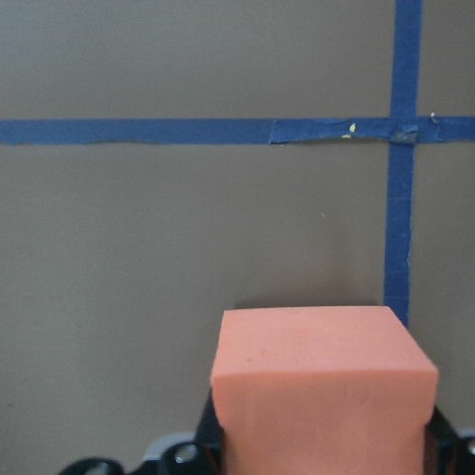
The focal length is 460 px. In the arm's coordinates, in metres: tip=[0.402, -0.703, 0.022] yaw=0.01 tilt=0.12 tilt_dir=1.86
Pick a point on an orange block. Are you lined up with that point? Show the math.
Orange block: pixel (325, 390)
Spot straight below the gripper: (314, 404)
Gap right in the picture ~ 0.001 m
Gap up in the picture ~ 0.019 m
Picture right, in the arm's axes = (cos(yaw), sin(yaw)) = (cos(0.01), sin(0.01)) = (1.000, 0.010)
Picture up, in the arm's axes = (-sin(yaw), cos(yaw)) = (-0.010, 1.000)
Move = gap right * picture right + gap up * picture up = 0.001 * (1.000, 0.010) + 0.019 * (-0.010, 1.000) = (0.001, 0.019) m
Goal = tip + move = (0.402, -0.703) + (0.001, 0.019) = (0.403, -0.684) m
Distance to move = sqrt(0.001**2 + 0.019**2) = 0.019 m
Lined up (within 0.02 m)? 0.019 < 0.02, so yes
